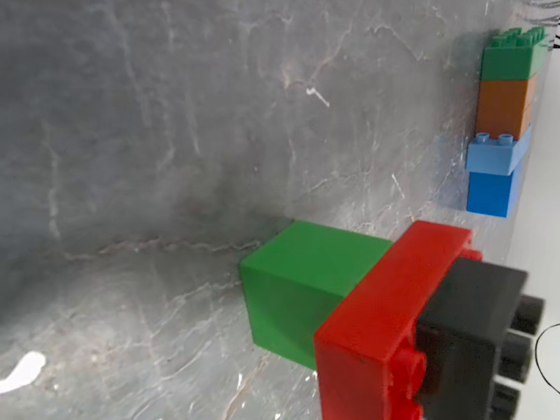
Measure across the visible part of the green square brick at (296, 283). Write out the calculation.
Actual size: about 4.5 cm
Opposite edges: (258, 346), (332, 227)
Size in the image = sqrt((332 - 258)^2 + (346 - 227)^2) = 140 px
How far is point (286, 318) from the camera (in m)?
0.130
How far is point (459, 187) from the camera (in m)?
0.321
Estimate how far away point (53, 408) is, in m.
0.091
